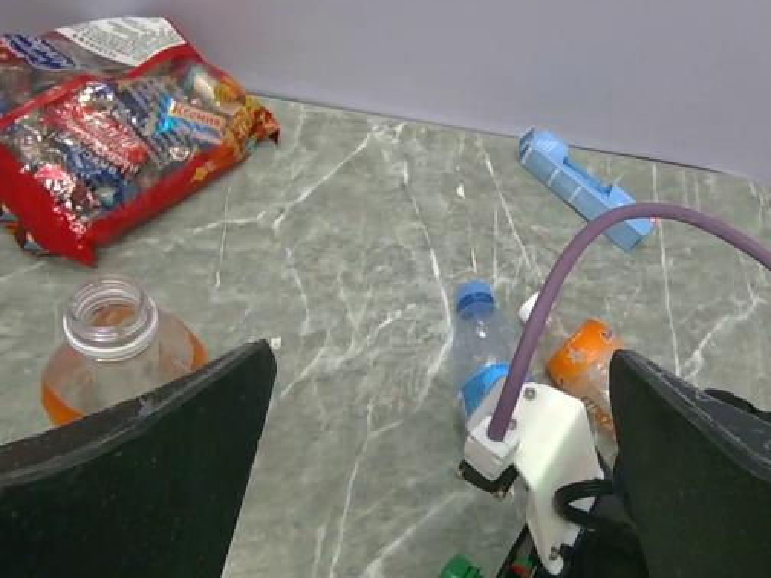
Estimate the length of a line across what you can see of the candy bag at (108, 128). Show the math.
True span ≈ 16.7 cm
Endpoints: (47, 34), (163, 212)
Span in the image = √((163 - 47)² + (212 - 34)²) = 212 px
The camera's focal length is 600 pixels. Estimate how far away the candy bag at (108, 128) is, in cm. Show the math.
Distance = focal length · true span / span in the image = 600 · 16.7 / 212 = 47.3 cm
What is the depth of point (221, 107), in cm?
51.5
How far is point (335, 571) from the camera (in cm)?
39.2
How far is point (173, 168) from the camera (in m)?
0.476
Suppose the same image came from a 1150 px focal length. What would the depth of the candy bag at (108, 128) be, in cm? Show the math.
Distance = focal length · true span / span in the image = 1150 · 16.7 / 212 = 90.6 cm
